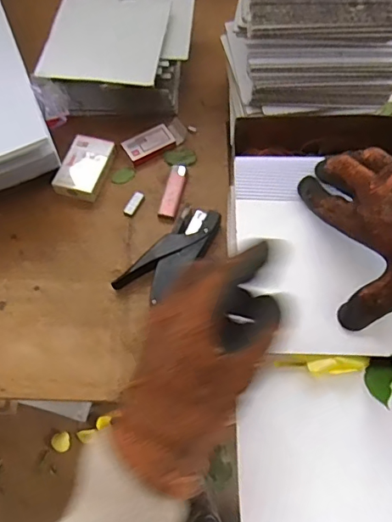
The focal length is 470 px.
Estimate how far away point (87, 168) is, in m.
0.62
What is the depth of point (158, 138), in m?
0.65
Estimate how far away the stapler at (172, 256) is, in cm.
56.6
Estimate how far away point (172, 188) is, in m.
0.61
